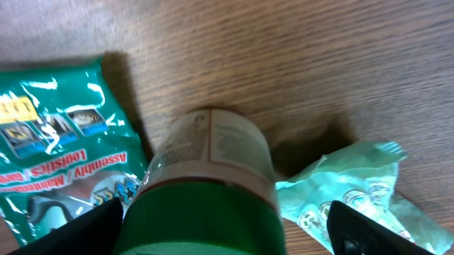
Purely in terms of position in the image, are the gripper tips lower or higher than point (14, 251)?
Higher
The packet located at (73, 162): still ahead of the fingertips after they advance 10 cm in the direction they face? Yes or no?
No
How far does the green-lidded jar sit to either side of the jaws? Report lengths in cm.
Left: 0.6 cm
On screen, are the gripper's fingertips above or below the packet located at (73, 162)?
Below
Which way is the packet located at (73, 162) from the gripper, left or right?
Left
